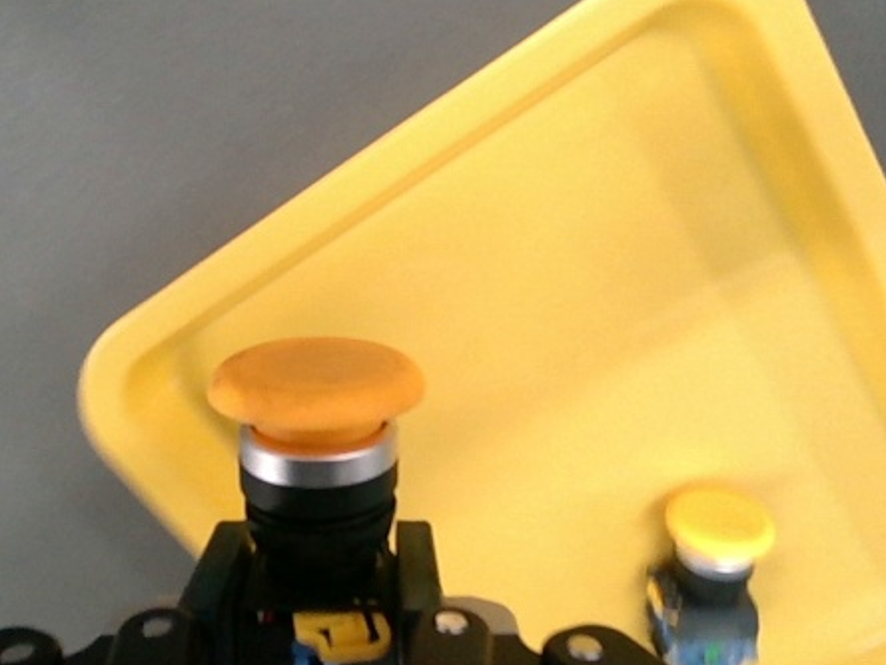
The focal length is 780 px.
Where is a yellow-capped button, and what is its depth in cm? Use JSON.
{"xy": [314, 392], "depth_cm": 13.1}
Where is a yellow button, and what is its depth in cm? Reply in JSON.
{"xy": [717, 526], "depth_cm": 29.2}
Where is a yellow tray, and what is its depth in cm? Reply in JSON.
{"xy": [637, 252], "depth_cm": 27.5}
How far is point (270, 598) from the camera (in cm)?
13.3
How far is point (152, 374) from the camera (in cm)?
28.0
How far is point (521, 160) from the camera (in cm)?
26.4
